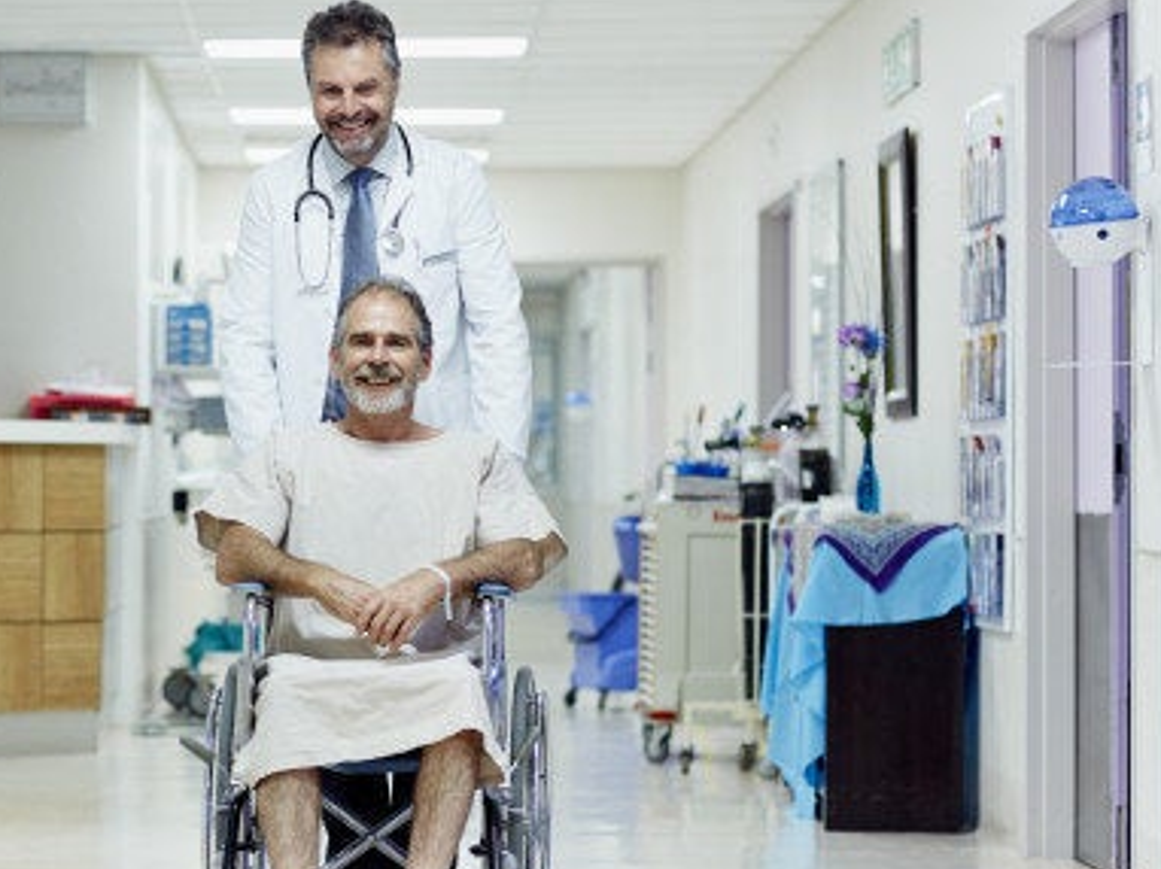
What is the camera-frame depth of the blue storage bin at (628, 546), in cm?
1025.0
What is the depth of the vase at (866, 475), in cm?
709.0
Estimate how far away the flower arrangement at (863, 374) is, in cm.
755.9
